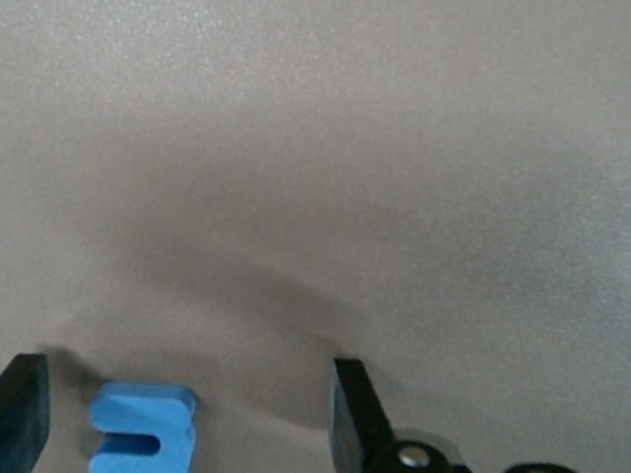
Prompt: What offset, measured in the gripper's frame, separates the fingertips from the blue letter at (142,462) (centimeters)?
Response: left 1.0 cm, down 0.8 cm and back 1.2 cm

